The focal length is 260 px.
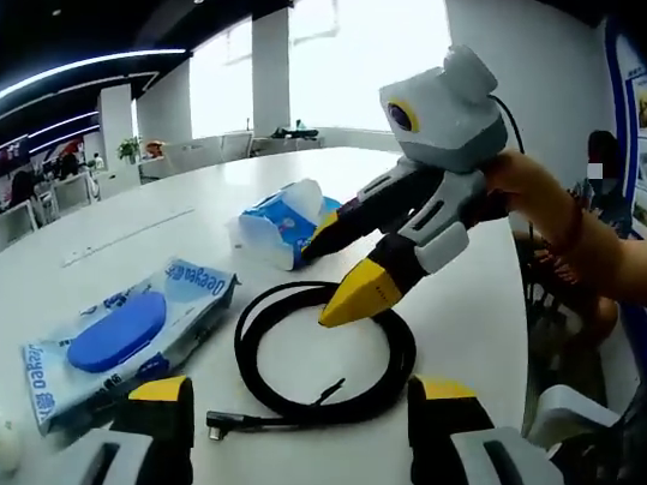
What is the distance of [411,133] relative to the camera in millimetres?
146

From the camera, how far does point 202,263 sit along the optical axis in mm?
280

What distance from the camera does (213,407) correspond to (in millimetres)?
121

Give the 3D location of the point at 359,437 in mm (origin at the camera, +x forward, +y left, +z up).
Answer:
(110, -22, -108)

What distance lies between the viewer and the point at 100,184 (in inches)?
79.98

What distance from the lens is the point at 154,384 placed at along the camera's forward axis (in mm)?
75

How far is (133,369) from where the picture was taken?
116 millimetres

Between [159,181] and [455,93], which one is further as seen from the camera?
[159,181]

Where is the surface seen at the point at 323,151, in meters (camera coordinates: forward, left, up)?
(1.423, -0.004, 0.531)

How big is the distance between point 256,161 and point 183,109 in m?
3.82

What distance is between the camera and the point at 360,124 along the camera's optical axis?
2.22 metres

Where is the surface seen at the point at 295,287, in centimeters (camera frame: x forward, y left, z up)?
(24.1, 2.7, -4.3)

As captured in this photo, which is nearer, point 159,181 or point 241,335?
point 241,335

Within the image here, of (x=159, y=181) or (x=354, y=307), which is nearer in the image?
(x=354, y=307)

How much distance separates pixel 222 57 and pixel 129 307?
13.381 feet

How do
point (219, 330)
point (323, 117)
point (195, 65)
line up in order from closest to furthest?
point (219, 330) < point (323, 117) < point (195, 65)

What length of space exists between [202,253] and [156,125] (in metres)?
5.56

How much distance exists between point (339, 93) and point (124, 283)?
2.54 metres

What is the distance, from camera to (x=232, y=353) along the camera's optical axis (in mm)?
164

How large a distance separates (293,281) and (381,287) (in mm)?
142

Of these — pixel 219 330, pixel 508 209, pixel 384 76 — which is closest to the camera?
pixel 508 209

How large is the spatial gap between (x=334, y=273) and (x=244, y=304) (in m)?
0.10

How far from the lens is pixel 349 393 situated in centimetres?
13.9
